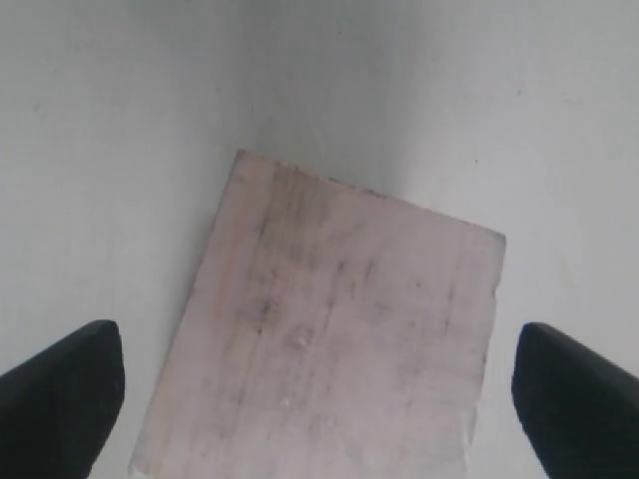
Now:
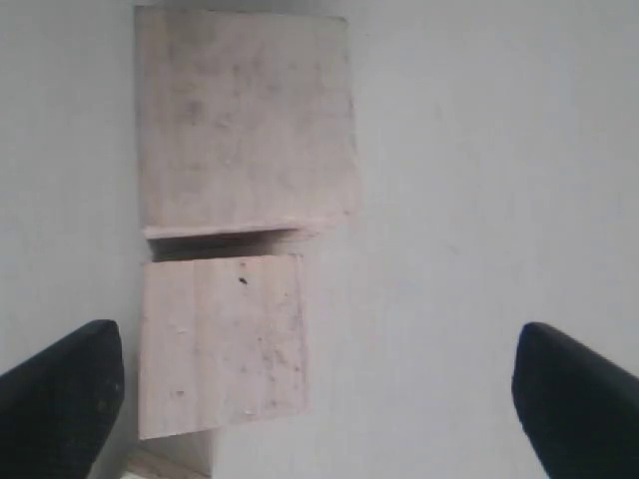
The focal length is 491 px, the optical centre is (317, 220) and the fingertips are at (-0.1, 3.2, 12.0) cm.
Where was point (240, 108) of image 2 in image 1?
[328, 325]
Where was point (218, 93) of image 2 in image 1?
[306, 295]
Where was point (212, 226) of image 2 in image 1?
out of view
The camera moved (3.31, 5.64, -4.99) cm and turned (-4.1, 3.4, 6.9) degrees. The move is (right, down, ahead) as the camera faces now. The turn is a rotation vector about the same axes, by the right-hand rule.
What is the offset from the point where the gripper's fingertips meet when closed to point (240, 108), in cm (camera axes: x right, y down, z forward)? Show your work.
Same point in image 1: (328, 325)
Lens distortion: small
Corrected for the turn = (328, 325) rotated by (4.1, -3.4, -6.9) degrees = (309, 288)
Shift in y = 288 - 108 = 180 px
Pixels from centre = 288 - 220 = 68 px
Depth = (focal length * move down - pixels from centre * move ahead) / shift = (491 * 5.64 - 68 * (-4.99)) / 180 = (2769.24 - (-339.32)) / 180 = 3108.56 / 180 = 17.3 cm
Right of the camera = (x - centre x) * depth / focal length = (240 - 317) * 17.3 / 491 = -2.7 cm
Down from the camera = (y - centre y) * depth / focal length = (108 - 220) * 17.3 / 491 = -3.9 cm
Offset = (right, down, depth) - fingertips = (-2.7, -3.9, 17.3) - (-0.1, 3.2, 12.0) = (-2.6, -7.1, 5.3) cm
Would closing now pinch that exact spot? no
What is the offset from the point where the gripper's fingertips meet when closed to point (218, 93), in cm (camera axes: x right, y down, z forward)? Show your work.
Same point in image 1: (306, 295)
Lens distortion: small
Corrected for the turn = (306, 295) rotated by (4.1, -3.4, -6.9) degrees = (284, 262)
Shift in y = 262 - 93 = 169 px
Pixels from centre = 262 - 220 = 42 px
Depth = (focal length * move down - pixels from centre * move ahead) / shift = (491 * 5.64 - 42 * (-4.99)) / 169 = (2769.24 - (-209.58)) / 169 = 2978.82 / 169 = 17.6 cm
Right of the camera = (x - centre x) * depth / focal length = (218 - 317) * 17.6 / 491 = -3.5 cm
Down from the camera = (y - centre y) * depth / focal length = (93 - 220) * 17.6 / 491 = -4.6 cm
Offset = (right, down, depth) - fingertips = (-3.5, -4.6, 17.6) - (-0.1, 3.2, 12.0) = (-3.4, -7.8, 5.6) cm
Would closing now pinch that exact spot? no
